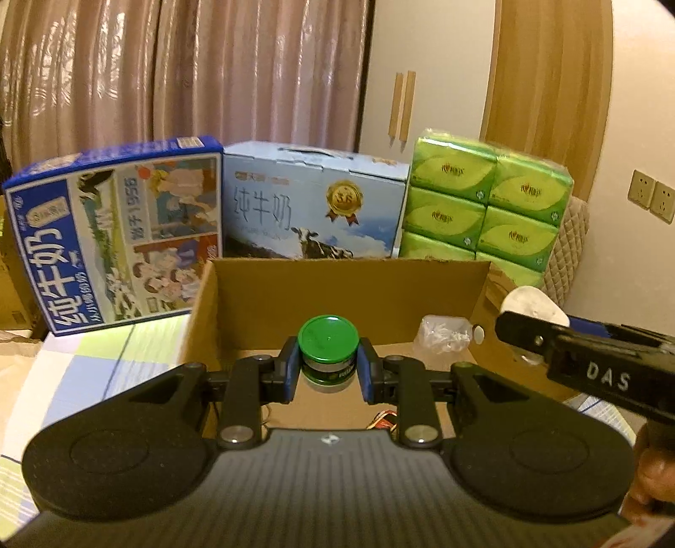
Camera-to-open cardboard box at column 346, row 290 range? [inches] Return JSON.
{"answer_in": 13.2}

What is the distance between the surface at column 225, row 113 and the green-lidded jar at column 328, row 354, measured point to point? [inches] Return JSON.
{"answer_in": 51.1}

Let me know the depth of the green-lidded jar at column 328, row 354. [inches] Return JSON.
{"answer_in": 5.1}

distance camera the surface at column 272, row 187
[inches] Return JSON.
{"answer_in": 15.8}

Has the surface at column 122, row 481 got more than 3 inches of space between it and the camera? Return JSON.
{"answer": false}

closer one? the surface at column 529, row 184 / the surface at column 245, row 32
Return JSON.
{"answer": "surface at column 529, row 184"}

